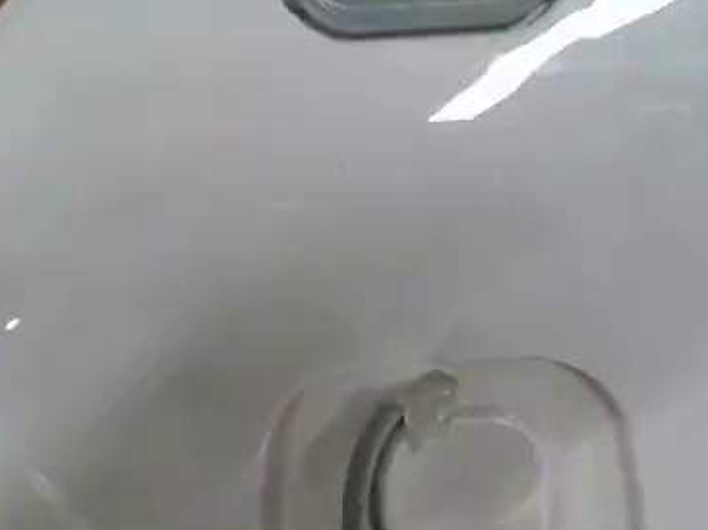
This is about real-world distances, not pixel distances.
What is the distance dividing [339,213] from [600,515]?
99 mm

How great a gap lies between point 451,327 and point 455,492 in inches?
1.67

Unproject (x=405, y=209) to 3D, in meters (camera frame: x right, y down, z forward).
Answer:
(0.012, -0.012, 0.170)

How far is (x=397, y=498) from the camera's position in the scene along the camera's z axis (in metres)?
0.182

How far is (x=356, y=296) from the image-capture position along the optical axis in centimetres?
17.3

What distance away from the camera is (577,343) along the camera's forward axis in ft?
0.577

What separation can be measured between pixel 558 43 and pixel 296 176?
2.51 inches

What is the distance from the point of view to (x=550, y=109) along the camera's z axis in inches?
6.60

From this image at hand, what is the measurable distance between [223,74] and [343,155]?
30 millimetres

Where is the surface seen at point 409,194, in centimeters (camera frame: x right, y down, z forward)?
(1.3, -1.5, 17.0)

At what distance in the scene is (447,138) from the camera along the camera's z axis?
168mm

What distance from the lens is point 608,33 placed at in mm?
166

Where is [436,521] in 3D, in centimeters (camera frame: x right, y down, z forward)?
(2.1, 6.4, 18.2)

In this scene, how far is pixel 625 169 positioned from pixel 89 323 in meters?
0.126

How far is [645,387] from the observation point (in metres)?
0.176

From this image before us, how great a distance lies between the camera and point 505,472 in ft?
0.594

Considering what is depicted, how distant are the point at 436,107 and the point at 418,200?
0.020 m

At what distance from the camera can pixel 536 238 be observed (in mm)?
172
